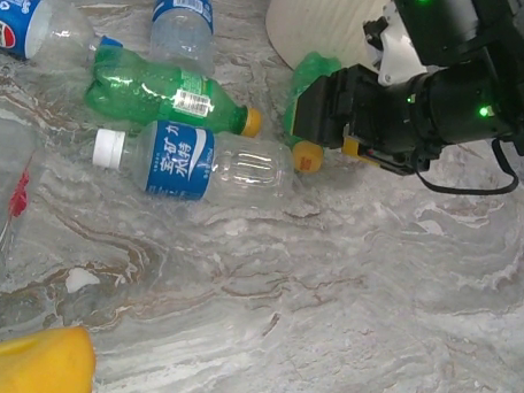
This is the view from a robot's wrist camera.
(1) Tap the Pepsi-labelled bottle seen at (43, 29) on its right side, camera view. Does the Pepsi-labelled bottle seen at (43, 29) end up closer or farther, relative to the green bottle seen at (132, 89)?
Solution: farther
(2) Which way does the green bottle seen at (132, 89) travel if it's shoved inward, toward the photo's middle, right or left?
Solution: right
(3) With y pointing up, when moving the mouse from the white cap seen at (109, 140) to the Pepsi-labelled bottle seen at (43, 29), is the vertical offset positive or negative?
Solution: positive
